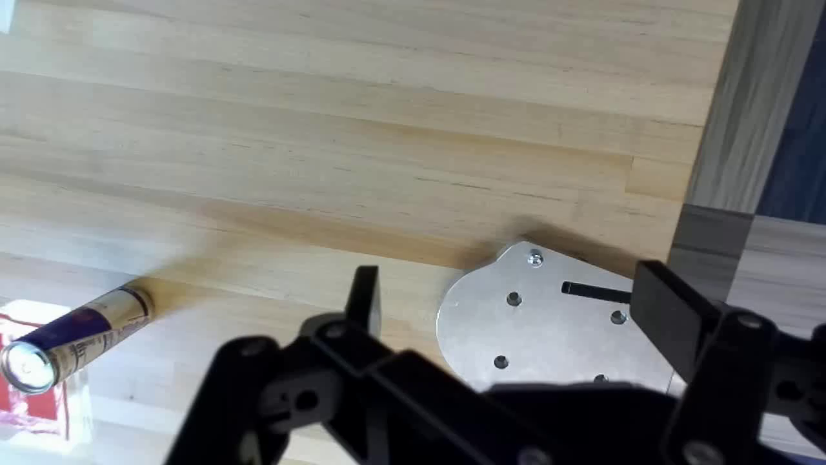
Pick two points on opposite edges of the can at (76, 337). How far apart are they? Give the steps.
Physical size ~ 5.0 cm
Endpoints: (63, 316), (91, 360)
Apparent size = sqrt((91 - 63)**2 + (360 - 316)**2) = 52 px
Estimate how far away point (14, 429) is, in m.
0.61
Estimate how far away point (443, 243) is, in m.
0.48
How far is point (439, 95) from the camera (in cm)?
44.1
